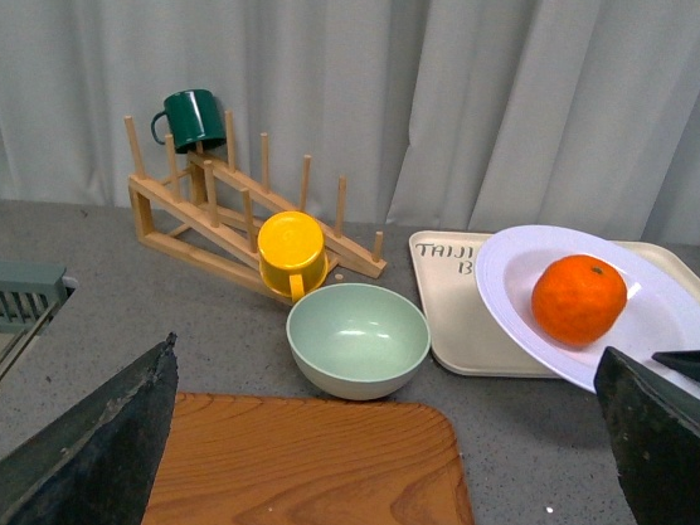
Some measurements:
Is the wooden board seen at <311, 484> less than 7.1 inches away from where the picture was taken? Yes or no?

No

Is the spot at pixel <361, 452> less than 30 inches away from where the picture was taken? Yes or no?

Yes

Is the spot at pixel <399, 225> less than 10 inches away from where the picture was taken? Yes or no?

No

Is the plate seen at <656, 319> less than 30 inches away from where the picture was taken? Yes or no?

Yes

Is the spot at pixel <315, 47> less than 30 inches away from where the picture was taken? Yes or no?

Yes

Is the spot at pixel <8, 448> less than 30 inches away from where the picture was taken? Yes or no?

Yes

